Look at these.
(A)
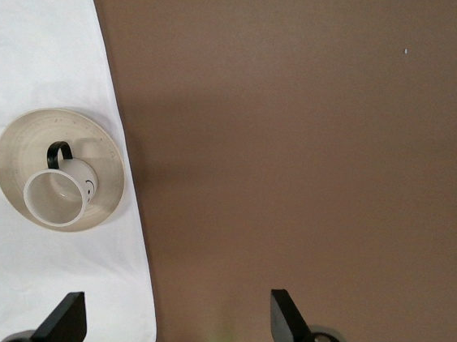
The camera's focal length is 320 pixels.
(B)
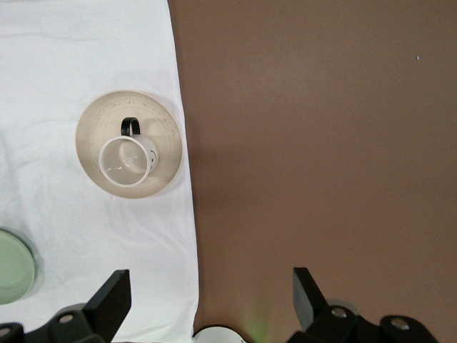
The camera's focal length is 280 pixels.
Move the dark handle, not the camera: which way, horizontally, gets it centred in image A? right
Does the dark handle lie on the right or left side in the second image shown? left
